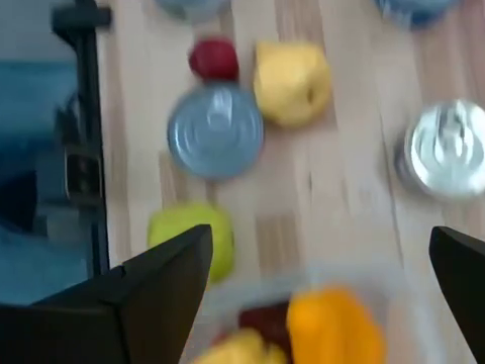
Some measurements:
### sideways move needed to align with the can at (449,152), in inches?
Right by 4.7 inches

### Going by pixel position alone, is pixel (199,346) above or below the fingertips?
Below

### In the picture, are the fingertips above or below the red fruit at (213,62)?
Below

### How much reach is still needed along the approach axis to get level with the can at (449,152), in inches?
6.6 inches

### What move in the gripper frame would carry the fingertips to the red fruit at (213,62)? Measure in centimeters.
Left by 7.9 centimeters, up by 5.4 centimeters, forward by 21.1 centimeters

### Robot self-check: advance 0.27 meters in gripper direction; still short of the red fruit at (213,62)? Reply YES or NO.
NO

